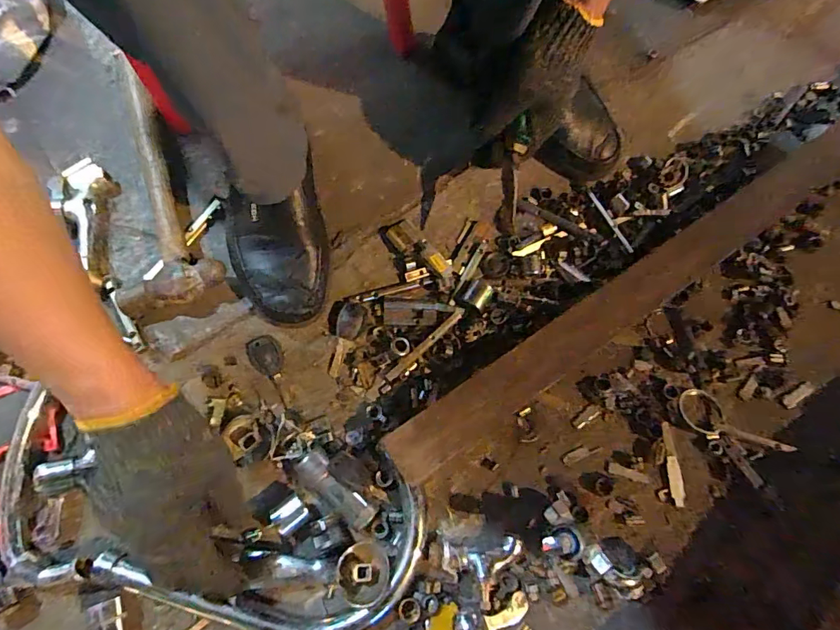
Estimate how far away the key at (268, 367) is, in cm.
45.9
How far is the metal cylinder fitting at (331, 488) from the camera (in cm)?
41.9
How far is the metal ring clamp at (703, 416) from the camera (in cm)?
46.7
